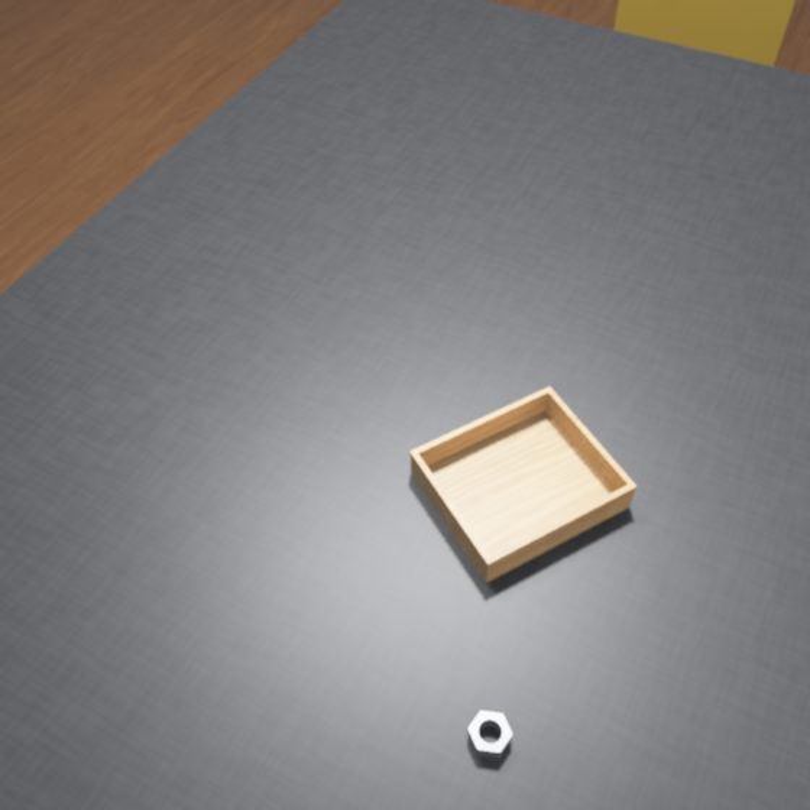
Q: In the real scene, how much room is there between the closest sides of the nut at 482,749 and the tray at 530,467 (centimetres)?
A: 12.9
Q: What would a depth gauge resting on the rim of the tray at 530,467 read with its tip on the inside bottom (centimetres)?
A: 3.2
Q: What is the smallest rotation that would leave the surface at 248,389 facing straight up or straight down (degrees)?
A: 0
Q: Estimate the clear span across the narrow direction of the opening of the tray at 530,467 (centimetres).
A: 13.7
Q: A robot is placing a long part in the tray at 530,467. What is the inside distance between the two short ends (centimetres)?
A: 16.2
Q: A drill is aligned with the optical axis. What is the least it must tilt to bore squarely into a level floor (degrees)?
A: 39
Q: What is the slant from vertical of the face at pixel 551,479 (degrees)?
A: 90
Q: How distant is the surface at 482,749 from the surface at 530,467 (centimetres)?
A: 29.8
